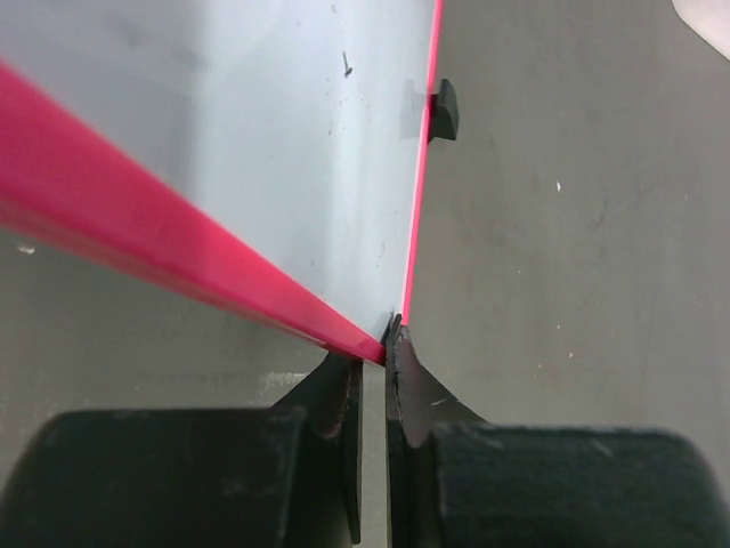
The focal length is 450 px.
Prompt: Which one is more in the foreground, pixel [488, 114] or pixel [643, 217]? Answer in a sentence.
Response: Pixel [488, 114] is closer.

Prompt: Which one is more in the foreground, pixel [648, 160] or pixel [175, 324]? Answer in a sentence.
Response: Pixel [175, 324] is closer.

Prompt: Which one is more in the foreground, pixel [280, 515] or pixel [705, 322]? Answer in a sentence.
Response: Pixel [280, 515] is closer.

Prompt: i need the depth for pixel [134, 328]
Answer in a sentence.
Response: It's about 15.5 cm away.

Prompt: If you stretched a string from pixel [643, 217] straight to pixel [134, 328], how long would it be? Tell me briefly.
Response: 34.5 cm or so.

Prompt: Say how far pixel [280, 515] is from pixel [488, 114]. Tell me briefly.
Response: Estimated: 26.1 cm.

